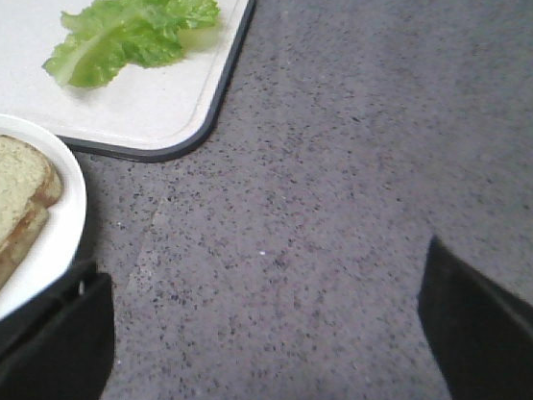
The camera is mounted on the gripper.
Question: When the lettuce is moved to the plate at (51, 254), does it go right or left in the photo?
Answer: Left

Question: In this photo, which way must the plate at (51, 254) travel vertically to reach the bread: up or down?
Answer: Up

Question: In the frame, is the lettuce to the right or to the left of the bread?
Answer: Right

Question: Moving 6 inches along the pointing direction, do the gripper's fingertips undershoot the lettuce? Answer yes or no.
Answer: Yes

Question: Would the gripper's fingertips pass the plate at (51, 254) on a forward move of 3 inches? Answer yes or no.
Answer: No

